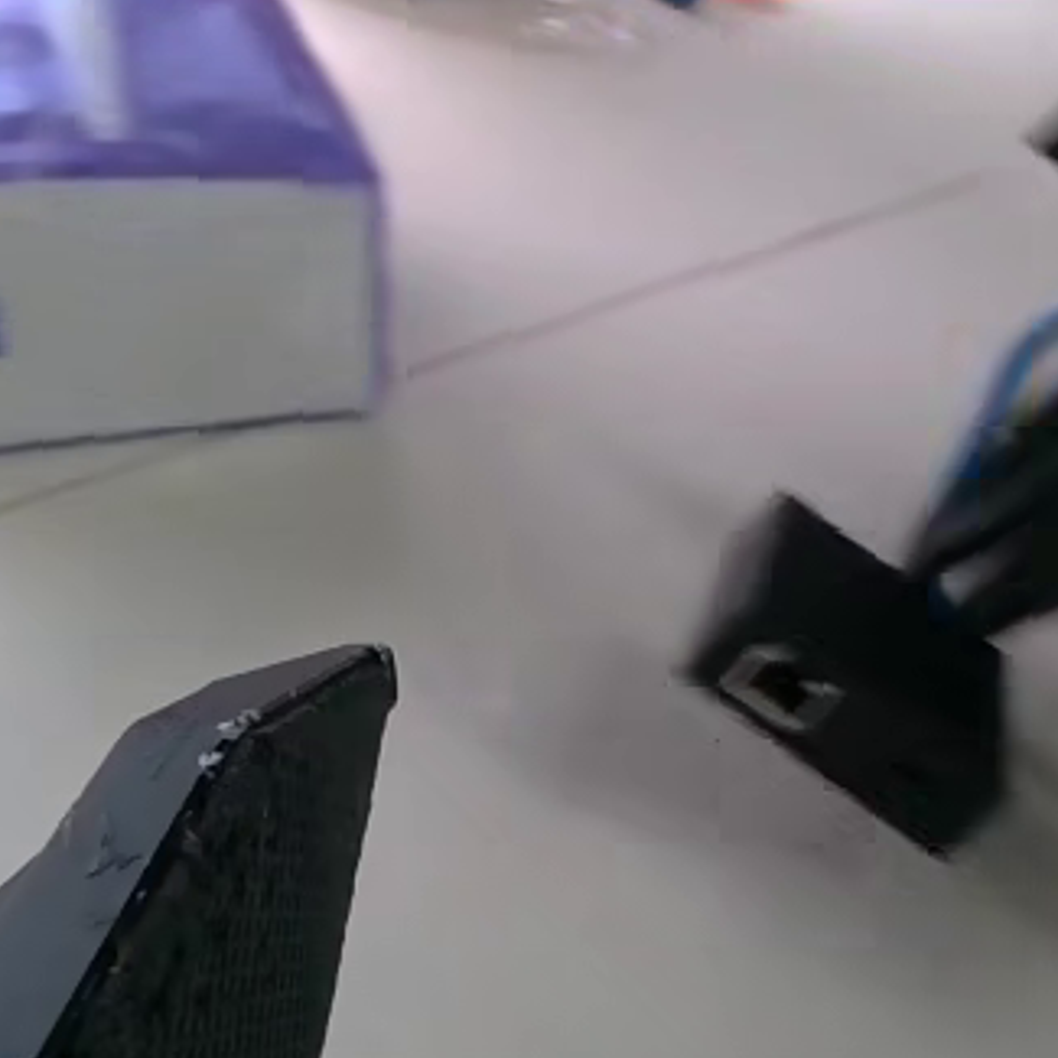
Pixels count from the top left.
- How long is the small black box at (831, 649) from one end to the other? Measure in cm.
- ~5.9 centimeters
